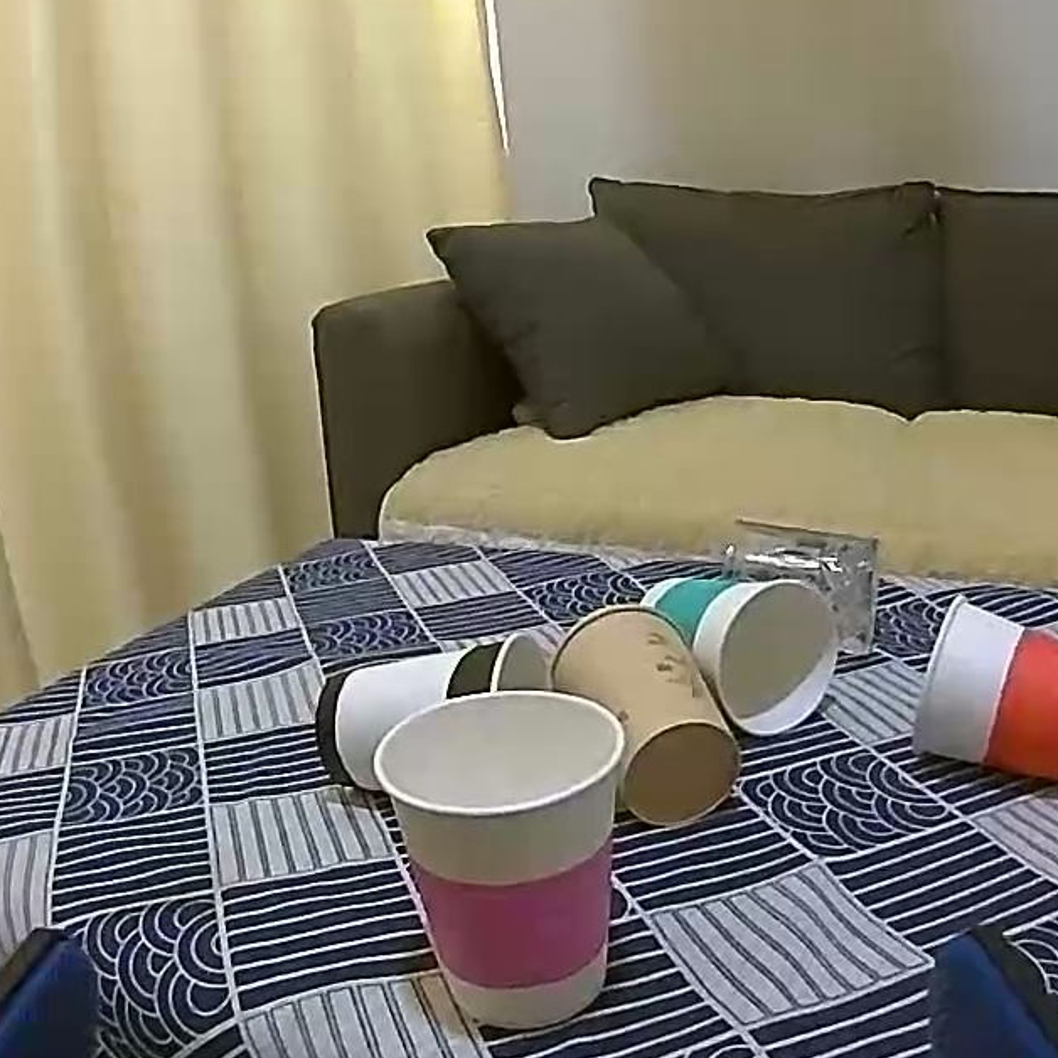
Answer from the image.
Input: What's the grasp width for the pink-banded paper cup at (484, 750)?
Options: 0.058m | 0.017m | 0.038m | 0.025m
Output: 0.058m
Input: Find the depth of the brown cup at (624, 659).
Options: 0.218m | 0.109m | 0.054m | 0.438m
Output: 0.438m
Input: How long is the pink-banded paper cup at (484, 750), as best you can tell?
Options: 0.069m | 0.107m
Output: 0.107m
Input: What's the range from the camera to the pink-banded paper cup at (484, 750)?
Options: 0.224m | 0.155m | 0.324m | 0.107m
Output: 0.324m
